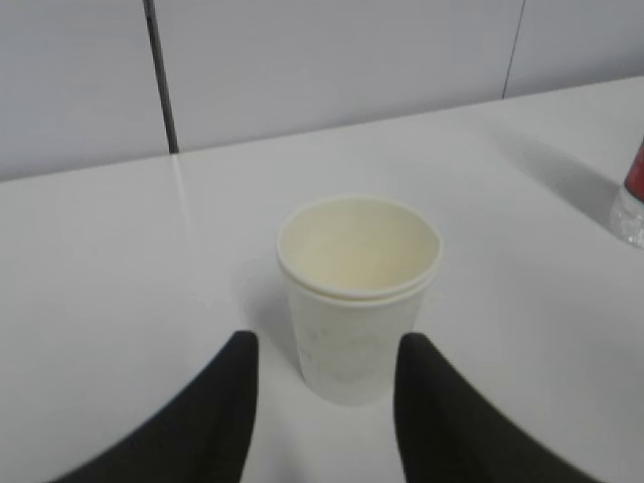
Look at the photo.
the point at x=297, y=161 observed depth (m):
0.451
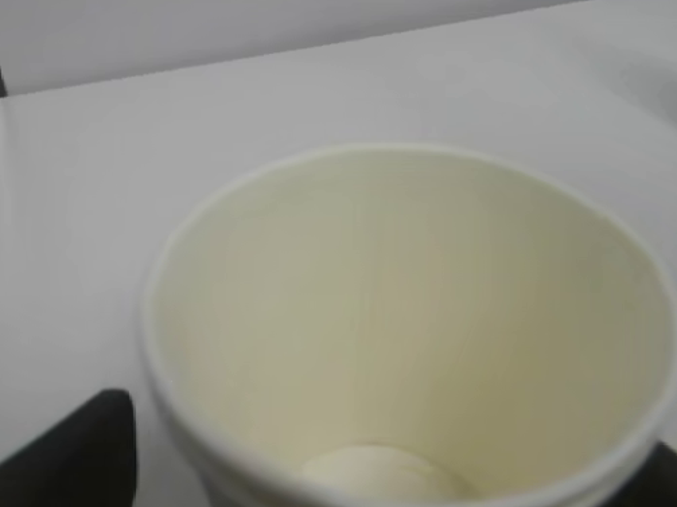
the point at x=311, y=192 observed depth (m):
0.120
